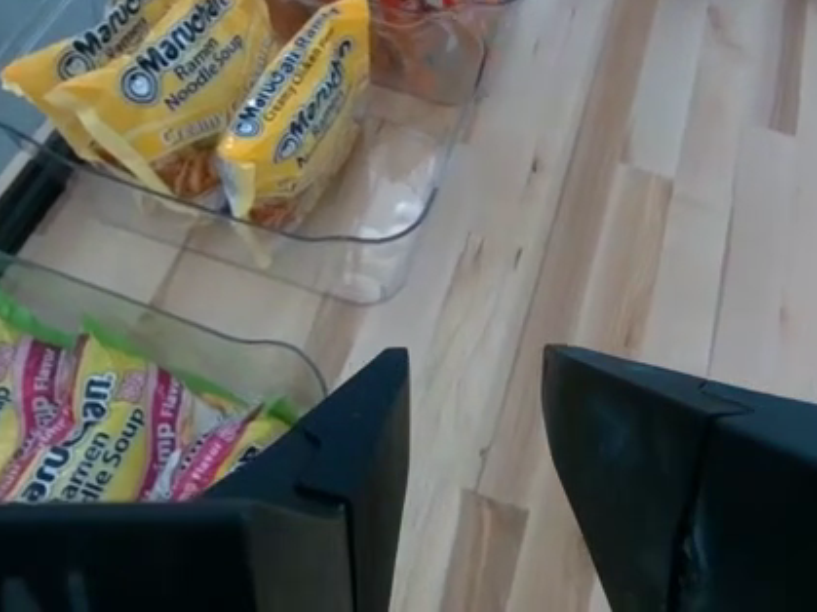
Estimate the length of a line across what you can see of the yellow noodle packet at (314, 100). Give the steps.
Actual size ≈ 14.0 cm
Opposite edges: (234, 215), (367, 25)
Size in pixels = √((367 − 234)² + (215 − 25)²) = 232 px
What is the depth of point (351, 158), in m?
0.47
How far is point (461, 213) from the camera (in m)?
0.45
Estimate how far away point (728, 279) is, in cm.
43.8
